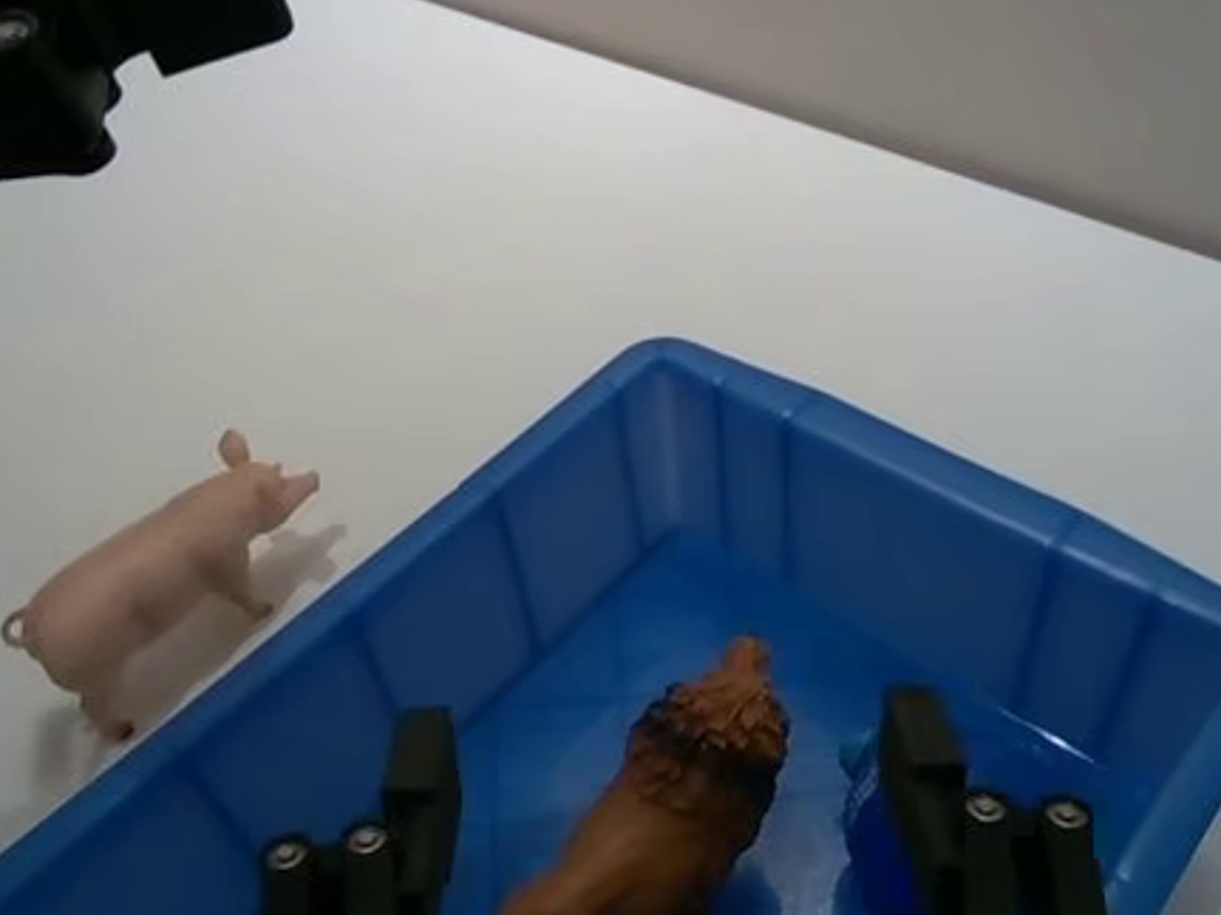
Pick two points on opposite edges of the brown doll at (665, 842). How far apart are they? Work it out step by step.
True span ~ 3.2 cm
Edge pixels: (602, 797), (724, 885)
Span in the image = sqrt((724 - 602)**2 + (885 - 797)**2) = 150 px
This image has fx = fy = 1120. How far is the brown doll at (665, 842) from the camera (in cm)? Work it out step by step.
Distance from the camera = focal length * true span / span in the image = 1120 * 3.2 / 150 = 23.9 cm
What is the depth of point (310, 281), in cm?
48.2
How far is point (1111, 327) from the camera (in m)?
0.409
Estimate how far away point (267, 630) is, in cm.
34.9
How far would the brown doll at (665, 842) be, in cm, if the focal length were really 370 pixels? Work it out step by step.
Distance from the camera = focal length * true span / span in the image = 370 * 3.2 / 150 = 7.9 cm
